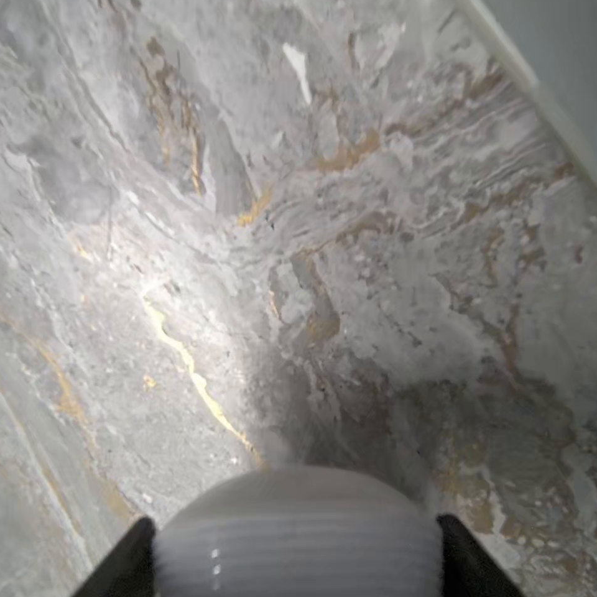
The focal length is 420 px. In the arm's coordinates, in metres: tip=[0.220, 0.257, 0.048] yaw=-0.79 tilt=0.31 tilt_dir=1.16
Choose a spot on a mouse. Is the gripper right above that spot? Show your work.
Mouse: pixel (296, 575)
Going straight down, the gripper lands at: (301, 546)
Gap right in the picture ≈ 0.001 m
Gap up in the picture ≈ 0.013 m (measured parallel to the ground, though from here the point appears below the landing spot)
Picture right, in the arm's axes = (cos(yaw), sin(yaw)) = (cos(-0.79), sin(-0.79)) = (0.704, -0.710)
Picture up, in the arm's axes = (-sin(yaw), cos(yaw)) = (0.710, 0.704)
Move = gap right × picture right + gap up × picture up = 0.001 × (0.704, -0.710) + 0.013 × (0.710, 0.704) = (0.010, 0.008) m
Goal = tip + move = (0.220, 0.257) + (0.010, 0.008) = (0.230, 0.265) m
Distance to move = √(0.010² + 0.008²) = 0.013 m
Lined up (within 0.02 m)? 0.013 < 0.02, so yes
